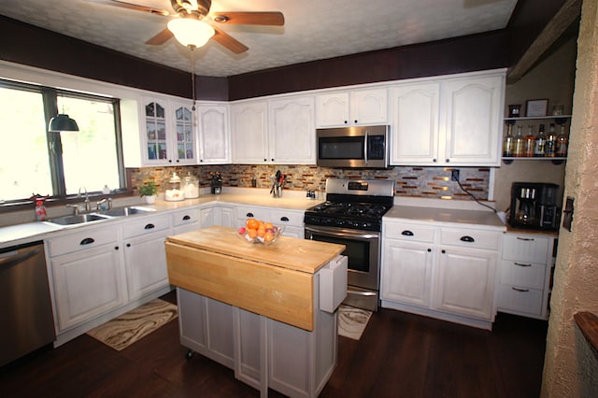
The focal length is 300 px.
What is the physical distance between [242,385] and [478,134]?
288 cm

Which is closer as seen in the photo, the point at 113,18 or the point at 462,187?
the point at 113,18

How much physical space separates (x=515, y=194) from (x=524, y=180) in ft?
1.17

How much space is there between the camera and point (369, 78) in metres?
3.23

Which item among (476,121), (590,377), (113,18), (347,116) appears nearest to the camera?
(590,377)

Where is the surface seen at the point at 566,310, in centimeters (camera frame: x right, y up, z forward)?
(115, -48, 129)

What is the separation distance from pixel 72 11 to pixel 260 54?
165 centimetres

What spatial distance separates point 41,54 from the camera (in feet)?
8.43

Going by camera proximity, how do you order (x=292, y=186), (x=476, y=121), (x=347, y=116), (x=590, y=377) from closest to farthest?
(x=590, y=377) → (x=476, y=121) → (x=347, y=116) → (x=292, y=186)

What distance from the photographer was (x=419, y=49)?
2.98 metres

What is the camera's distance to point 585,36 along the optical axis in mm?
1229

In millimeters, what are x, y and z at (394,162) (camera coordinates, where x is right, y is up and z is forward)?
(1009, 389, 3170)

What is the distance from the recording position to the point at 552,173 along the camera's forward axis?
280cm

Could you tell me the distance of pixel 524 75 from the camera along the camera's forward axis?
2791 mm

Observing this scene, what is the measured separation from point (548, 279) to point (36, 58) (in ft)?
15.3

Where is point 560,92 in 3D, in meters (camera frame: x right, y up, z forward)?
(2.32, 0.95, 2.67)

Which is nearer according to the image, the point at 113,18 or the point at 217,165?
the point at 113,18

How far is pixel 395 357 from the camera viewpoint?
2.28 metres

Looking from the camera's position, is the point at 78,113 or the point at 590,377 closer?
the point at 590,377

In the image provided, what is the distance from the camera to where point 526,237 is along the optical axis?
2.51 metres

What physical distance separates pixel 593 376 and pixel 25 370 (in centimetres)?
330

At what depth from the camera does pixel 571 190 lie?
4.25 feet

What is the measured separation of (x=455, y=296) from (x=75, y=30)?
4057 mm
